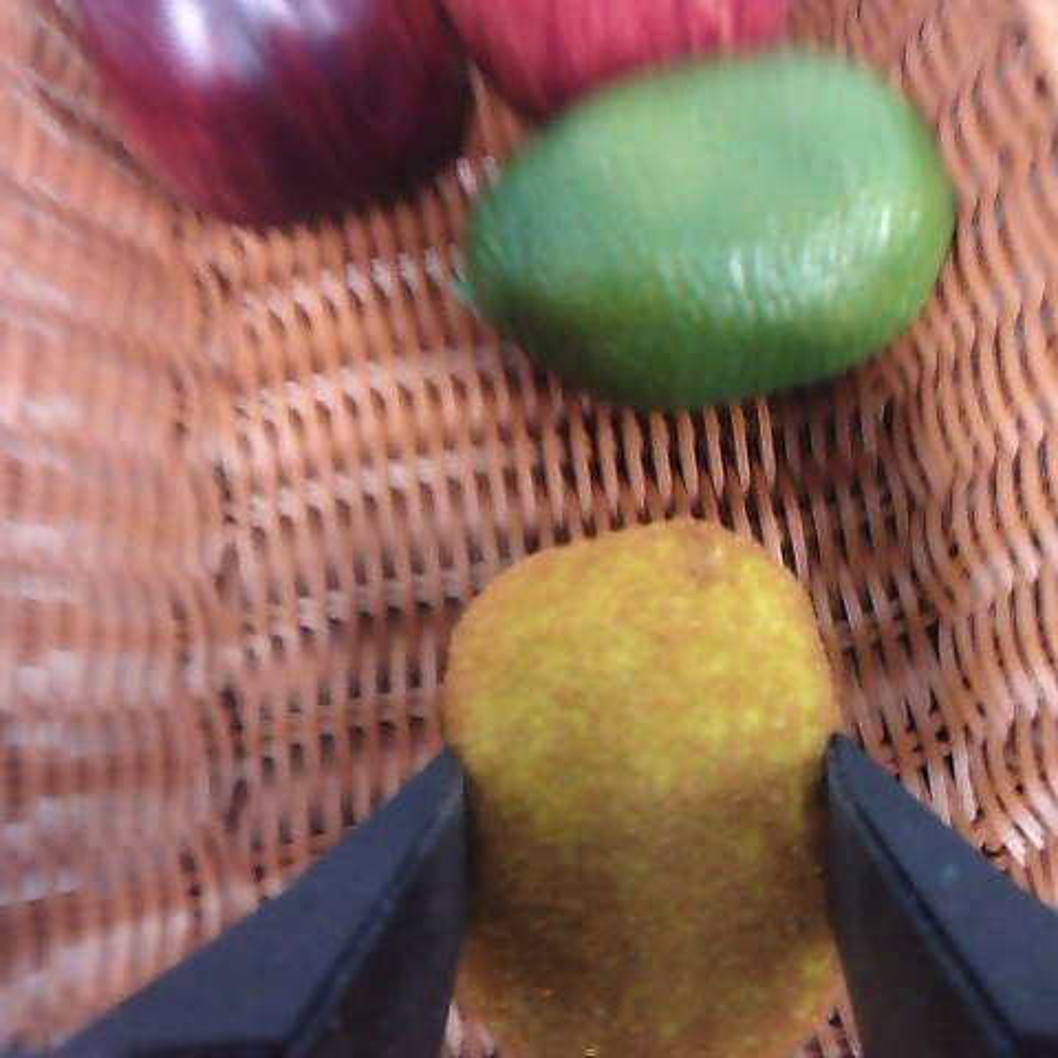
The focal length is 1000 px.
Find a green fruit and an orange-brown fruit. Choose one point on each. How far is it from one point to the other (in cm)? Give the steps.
Green fruit: at (713, 219), depth ≈ 15.3 cm
Orange-brown fruit: at (646, 770), depth ≈ 10.9 cm
Difference in the image plane ≈ 7.5 cm
Depth difference = 15.3 − 10.9 = 4.4 cm
Distance = √(difference in the image plane² + depth difference²) = √(7.5² + 4.4²) = 8.7 cm
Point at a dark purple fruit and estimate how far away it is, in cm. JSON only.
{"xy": [285, 89], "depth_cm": 16.2}
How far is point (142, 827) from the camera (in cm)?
16.0
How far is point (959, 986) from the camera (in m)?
0.077
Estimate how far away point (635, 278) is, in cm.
15.5
